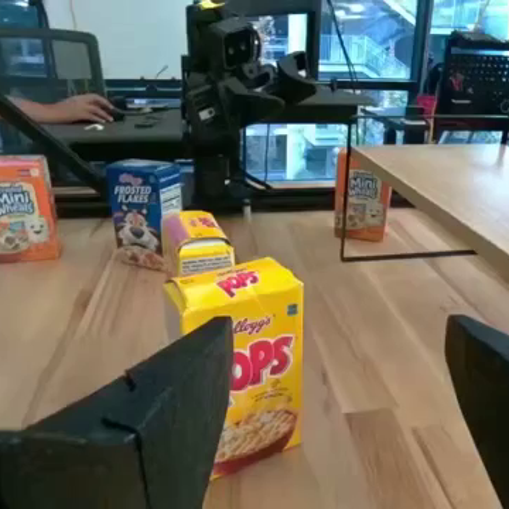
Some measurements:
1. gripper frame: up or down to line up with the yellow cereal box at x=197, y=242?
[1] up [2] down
[2] down
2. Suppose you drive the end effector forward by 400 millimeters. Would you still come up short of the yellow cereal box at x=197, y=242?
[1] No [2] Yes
[1] No
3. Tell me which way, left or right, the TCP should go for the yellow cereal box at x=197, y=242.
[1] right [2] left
[2] left
